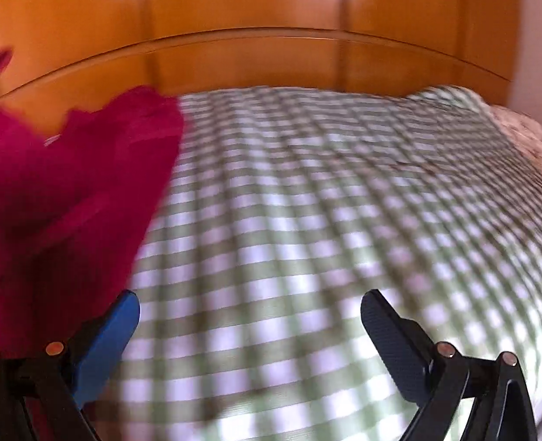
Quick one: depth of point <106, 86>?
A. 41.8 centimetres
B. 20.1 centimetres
A

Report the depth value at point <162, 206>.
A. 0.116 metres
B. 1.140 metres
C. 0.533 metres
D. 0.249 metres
D

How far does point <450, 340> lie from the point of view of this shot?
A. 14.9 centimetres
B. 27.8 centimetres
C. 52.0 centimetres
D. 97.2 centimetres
A

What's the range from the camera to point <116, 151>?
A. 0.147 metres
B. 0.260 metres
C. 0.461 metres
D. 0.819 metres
B

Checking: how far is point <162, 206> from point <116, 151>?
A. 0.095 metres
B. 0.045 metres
A

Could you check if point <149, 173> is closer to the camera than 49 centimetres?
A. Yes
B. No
A

